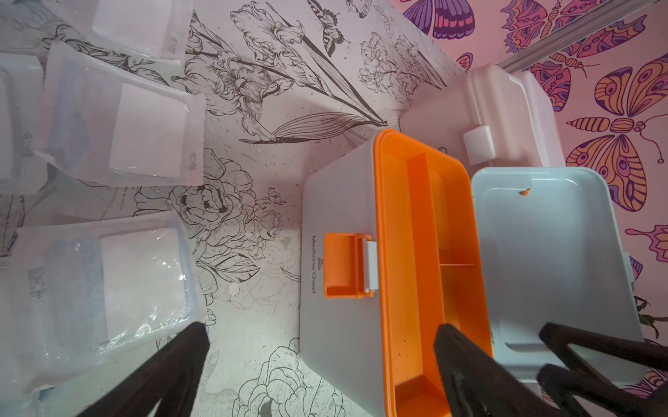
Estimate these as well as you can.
Q1. the depth at the spot at column 384, row 326?
A: 0.034m
B: 0.074m
C: 0.159m
D: 0.016m
A1. C: 0.159m

Q2. The spot at column 484, row 99 to the spot at column 384, row 326, how far?
A: 0.329m
B: 0.190m
A2. A: 0.329m

Q3. Which one is less deep in the scene, the spot at column 105, row 285 or the spot at column 484, row 99?
A: the spot at column 105, row 285
B: the spot at column 484, row 99
A3. A: the spot at column 105, row 285

Q4. I want the depth gap: how far behind the spot at column 442, row 333 is the spot at column 255, row 271?
A: 0.040m
B: 0.020m
C: 0.151m
D: 0.077m
A4. C: 0.151m

Q5. the camera and the spot at column 279, row 148 less than 0.63m apart?
A: Yes
B: No
A5. A: Yes

Q6. what depth is the spot at column 364, row 302 at
A: 0.413m
B: 0.631m
C: 0.271m
D: 0.177m
A6. D: 0.177m

